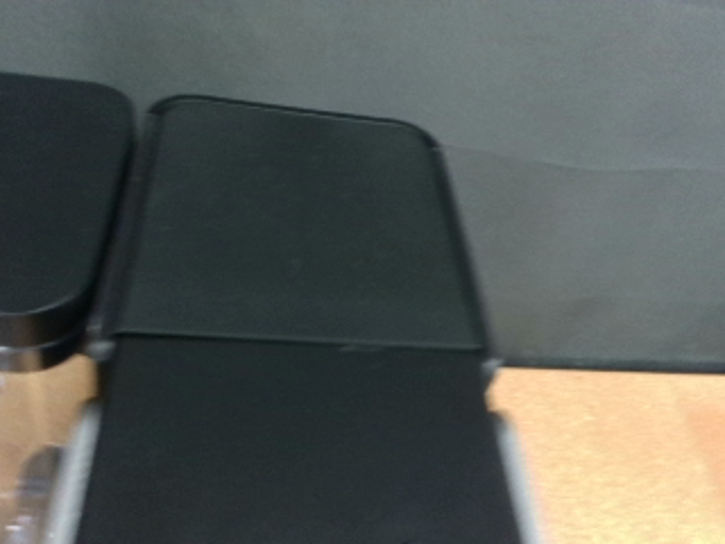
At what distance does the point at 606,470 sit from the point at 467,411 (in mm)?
424

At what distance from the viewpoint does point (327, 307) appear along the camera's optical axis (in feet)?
0.711

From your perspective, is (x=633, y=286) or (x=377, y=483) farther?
(x=633, y=286)

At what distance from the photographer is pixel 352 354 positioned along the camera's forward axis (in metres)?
0.206

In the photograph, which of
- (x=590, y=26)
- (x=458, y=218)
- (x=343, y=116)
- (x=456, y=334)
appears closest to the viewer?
(x=456, y=334)

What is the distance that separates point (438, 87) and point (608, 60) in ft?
0.381

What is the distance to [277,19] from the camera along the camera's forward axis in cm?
40.1

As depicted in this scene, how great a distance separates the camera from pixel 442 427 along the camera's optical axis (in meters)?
0.195

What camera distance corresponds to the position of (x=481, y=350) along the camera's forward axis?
0.218 meters

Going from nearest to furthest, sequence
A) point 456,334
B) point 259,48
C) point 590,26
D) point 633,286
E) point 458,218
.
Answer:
point 456,334
point 458,218
point 259,48
point 590,26
point 633,286

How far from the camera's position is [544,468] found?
1.837ft

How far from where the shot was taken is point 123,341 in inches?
7.57

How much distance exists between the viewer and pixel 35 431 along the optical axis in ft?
0.755

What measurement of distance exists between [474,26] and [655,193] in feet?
0.704

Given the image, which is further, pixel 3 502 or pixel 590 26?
pixel 590 26

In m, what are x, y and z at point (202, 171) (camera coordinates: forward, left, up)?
(0.249, 0.061, 0.036)

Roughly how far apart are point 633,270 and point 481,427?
1.483 ft

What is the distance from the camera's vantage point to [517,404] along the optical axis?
0.599m

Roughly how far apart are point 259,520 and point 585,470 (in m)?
0.461

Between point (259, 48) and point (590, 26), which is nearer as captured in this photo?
point (259, 48)

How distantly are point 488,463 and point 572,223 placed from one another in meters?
0.397

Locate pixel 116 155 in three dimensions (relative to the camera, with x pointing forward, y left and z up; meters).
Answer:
(0.244, 0.090, 0.041)

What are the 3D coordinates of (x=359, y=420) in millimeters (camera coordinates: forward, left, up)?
(190, 4, -41)
